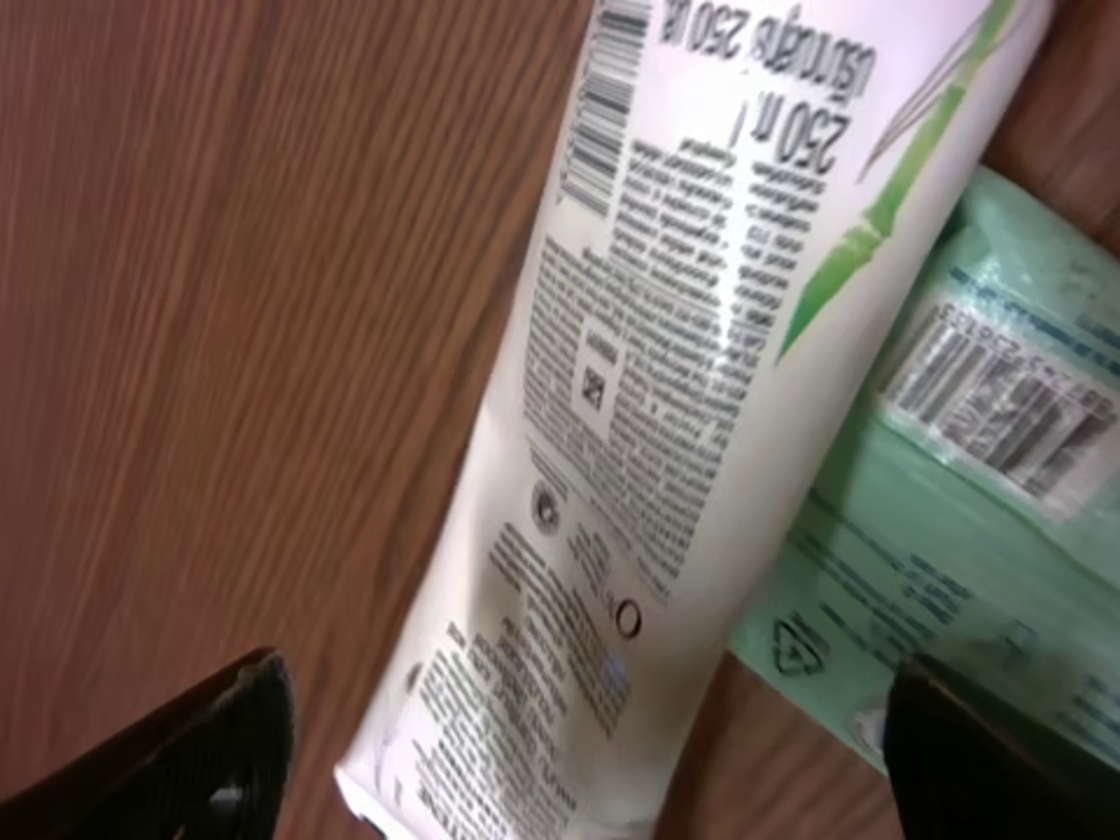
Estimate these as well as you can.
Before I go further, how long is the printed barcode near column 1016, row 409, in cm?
2.7
